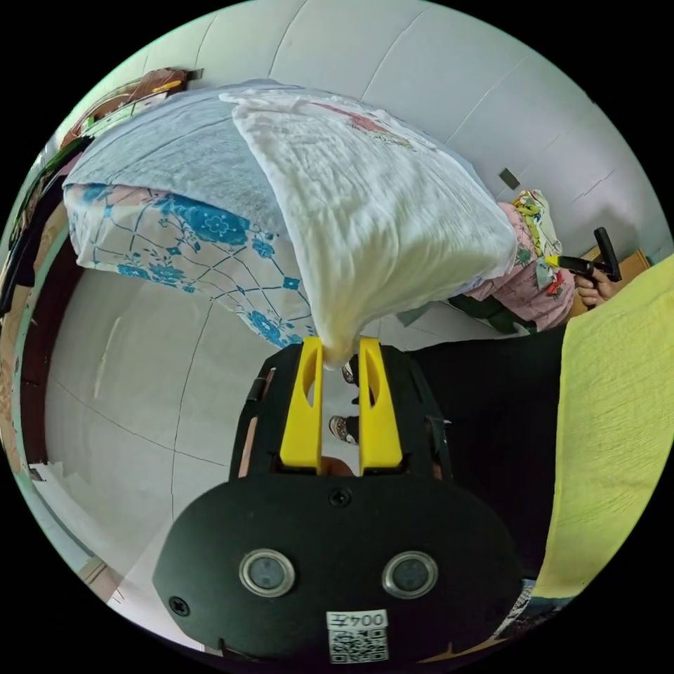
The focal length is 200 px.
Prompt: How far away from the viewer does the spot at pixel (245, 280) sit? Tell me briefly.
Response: The spot at pixel (245, 280) sits about 24.2 centimetres away.

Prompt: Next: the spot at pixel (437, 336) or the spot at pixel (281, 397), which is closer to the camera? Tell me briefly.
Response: The spot at pixel (281, 397) sits closer.

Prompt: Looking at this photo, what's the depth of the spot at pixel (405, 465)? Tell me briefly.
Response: It's 6.0 centimetres away.

